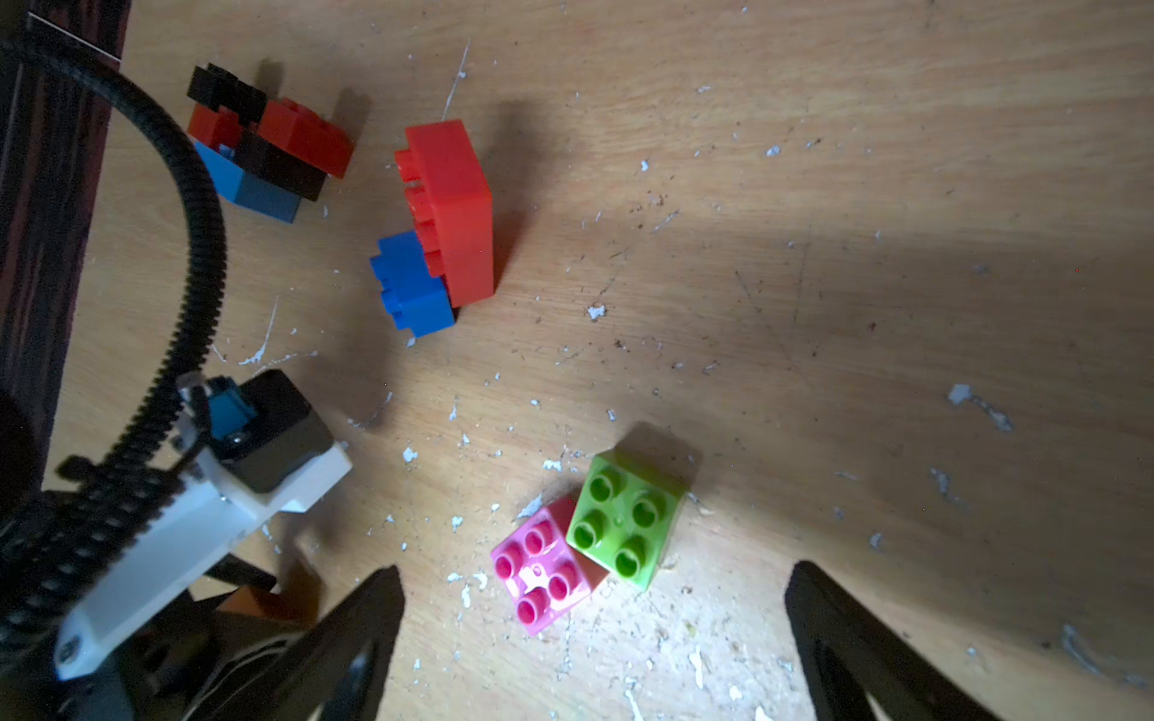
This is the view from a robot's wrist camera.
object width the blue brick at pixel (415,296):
23 mm
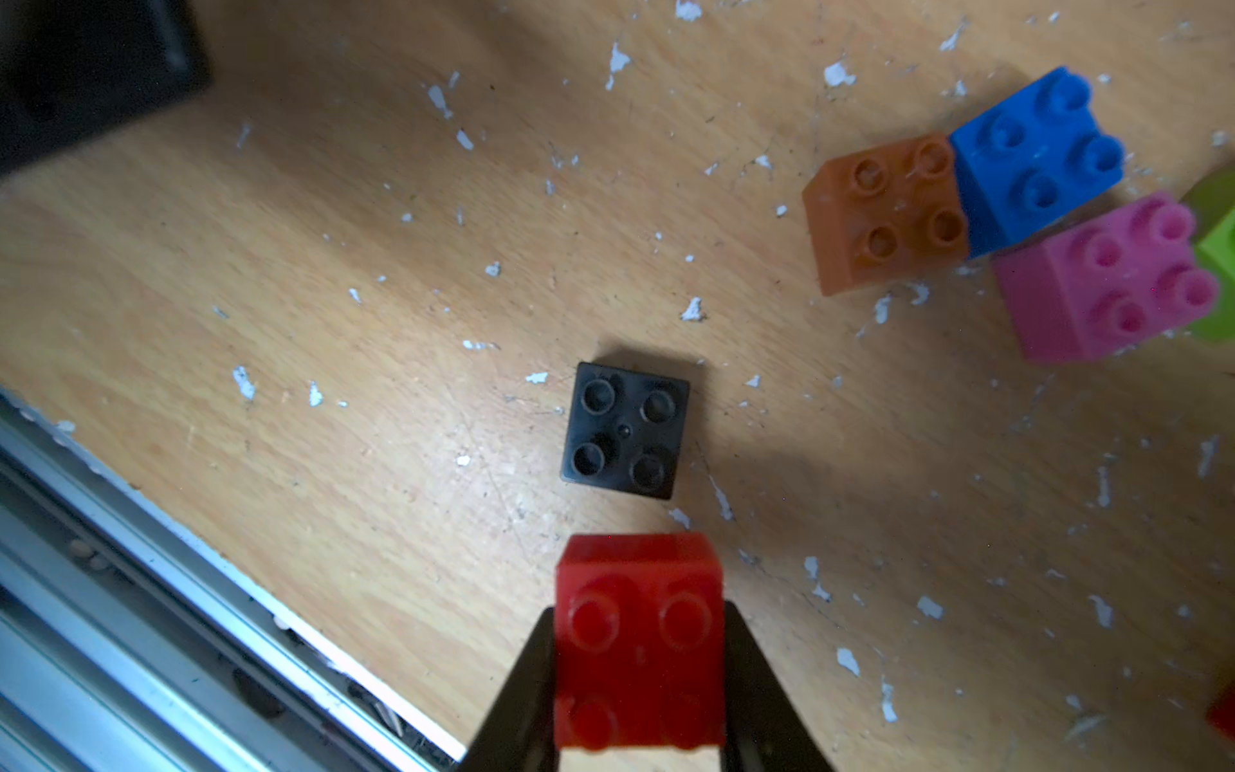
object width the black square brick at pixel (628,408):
31 mm
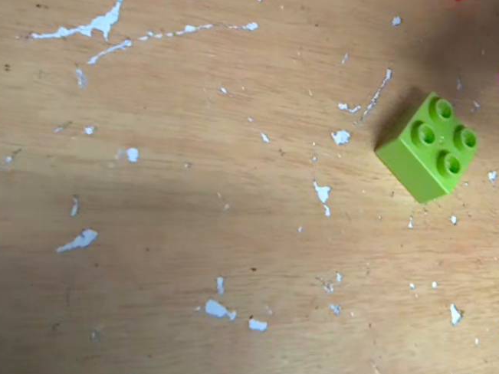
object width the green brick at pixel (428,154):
35 mm
